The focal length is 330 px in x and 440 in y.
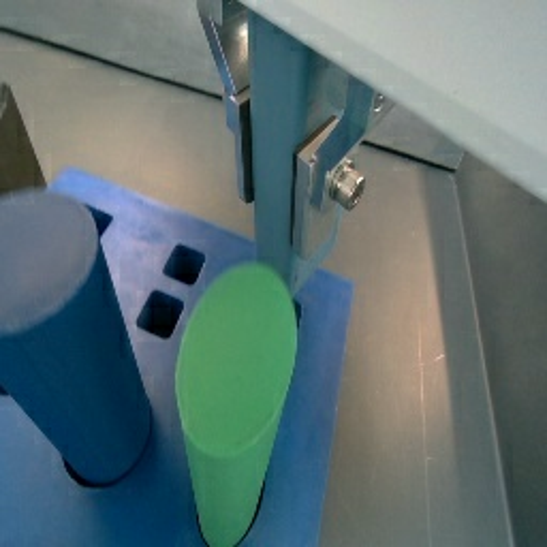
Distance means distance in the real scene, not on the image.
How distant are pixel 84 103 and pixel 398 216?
0.368 metres

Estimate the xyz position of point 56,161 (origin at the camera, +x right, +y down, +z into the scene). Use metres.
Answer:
(-0.212, -0.085, 0.333)

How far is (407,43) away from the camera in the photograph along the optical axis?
6.4cm

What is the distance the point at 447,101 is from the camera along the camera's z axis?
61 millimetres

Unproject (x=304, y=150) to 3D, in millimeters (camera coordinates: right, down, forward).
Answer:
(13, -33, 118)

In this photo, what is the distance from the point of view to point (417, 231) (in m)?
0.341

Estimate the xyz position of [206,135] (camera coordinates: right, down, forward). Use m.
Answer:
(-0.070, -0.118, 0.381)

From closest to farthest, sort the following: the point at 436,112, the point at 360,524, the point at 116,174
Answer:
the point at 436,112
the point at 360,524
the point at 116,174

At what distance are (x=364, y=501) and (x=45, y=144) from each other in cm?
38.3

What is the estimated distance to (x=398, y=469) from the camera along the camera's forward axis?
0.735 feet

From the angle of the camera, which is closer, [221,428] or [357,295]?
[221,428]

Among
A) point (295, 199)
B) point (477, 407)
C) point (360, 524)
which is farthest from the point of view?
point (477, 407)

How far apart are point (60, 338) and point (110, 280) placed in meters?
0.022

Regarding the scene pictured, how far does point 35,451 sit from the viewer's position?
15.9 centimetres

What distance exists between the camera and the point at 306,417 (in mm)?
183

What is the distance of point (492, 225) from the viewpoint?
31.3 cm

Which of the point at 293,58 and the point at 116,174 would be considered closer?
the point at 293,58

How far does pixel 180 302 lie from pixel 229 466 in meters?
0.144

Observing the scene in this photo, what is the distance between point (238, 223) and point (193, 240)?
0.089m

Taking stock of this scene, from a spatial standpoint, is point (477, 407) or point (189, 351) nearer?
point (189, 351)

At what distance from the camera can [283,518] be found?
0.517ft

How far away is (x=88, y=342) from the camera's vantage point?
0.100 metres

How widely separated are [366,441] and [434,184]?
0.840 feet
